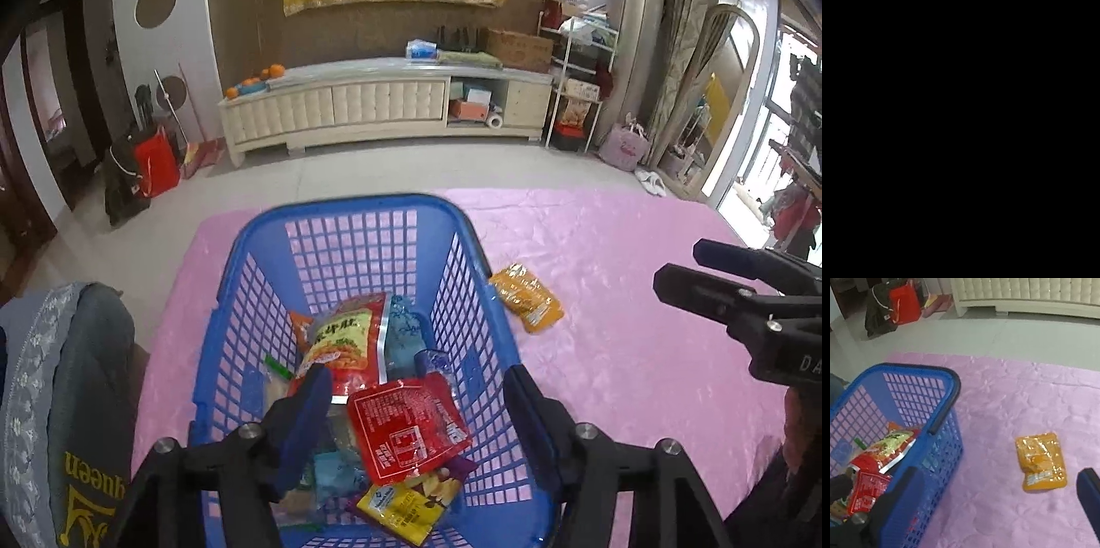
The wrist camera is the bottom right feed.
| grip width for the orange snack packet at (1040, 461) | 6.2 cm |
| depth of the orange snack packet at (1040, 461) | 30.6 cm |
